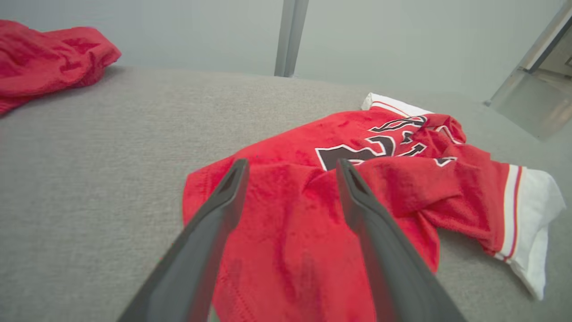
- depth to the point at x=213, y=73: 37.4 cm.
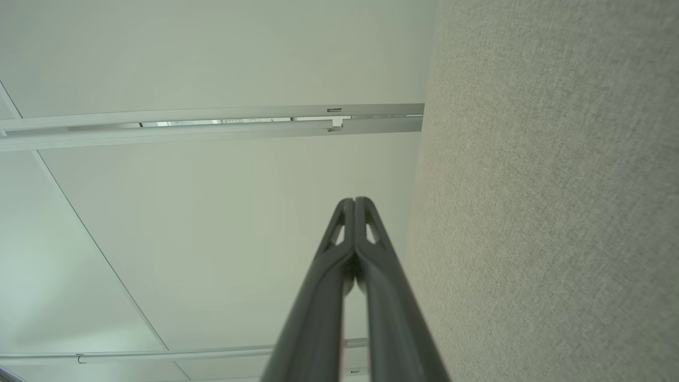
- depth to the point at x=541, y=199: 17.6 cm.
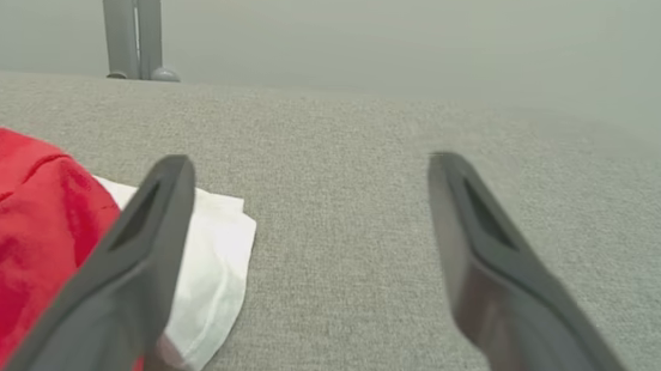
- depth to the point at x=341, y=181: 36.4 cm.
